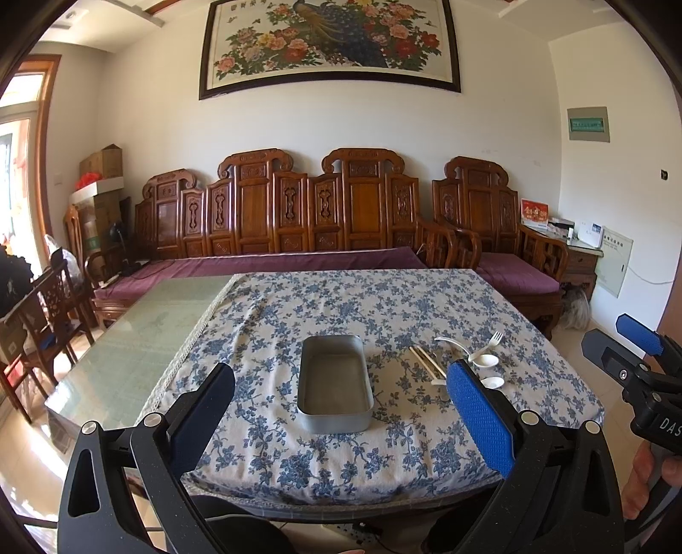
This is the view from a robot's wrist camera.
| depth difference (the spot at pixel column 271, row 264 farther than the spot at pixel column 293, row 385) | 0.94 metres |
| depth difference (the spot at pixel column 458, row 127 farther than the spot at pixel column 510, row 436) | 1.35 metres |
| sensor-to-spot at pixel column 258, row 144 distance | 1.47 metres |
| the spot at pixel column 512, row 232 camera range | 1.57 metres |
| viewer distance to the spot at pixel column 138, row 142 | 1.36 metres |
